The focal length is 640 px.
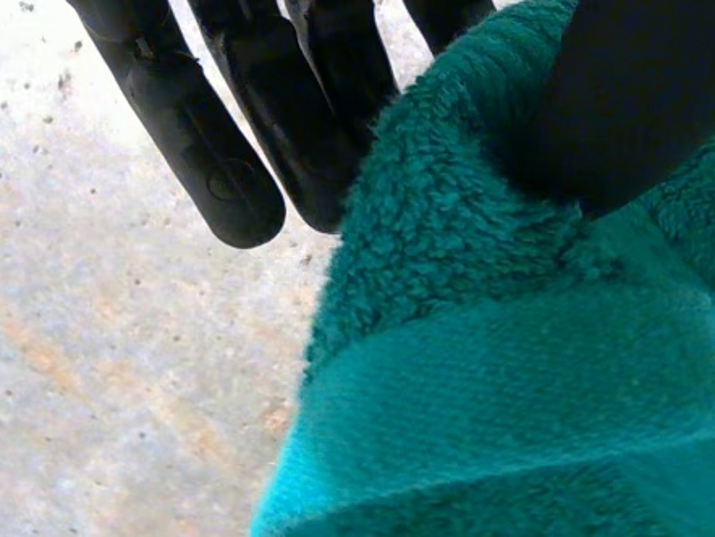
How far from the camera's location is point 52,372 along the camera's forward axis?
1.855 ft

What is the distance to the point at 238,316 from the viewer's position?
56.9 centimetres

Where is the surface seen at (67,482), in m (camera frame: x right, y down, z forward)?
(-0.237, 0.175, 0.547)

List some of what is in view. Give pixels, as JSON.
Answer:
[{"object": "towel", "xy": [566, 411]}]

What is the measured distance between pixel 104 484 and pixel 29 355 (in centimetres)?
12.9

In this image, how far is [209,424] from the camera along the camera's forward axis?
1.811 ft

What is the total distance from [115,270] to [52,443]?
15.2 centimetres

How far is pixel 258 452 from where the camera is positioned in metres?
0.55

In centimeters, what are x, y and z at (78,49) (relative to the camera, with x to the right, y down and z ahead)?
(-26.9, -21.2, 62.3)

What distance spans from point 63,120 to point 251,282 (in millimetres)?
239

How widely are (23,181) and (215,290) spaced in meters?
0.21

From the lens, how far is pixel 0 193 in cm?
59.9

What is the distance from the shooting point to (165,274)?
0.58 metres

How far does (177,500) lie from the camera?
0.54 meters

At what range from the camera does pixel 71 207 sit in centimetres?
59.4
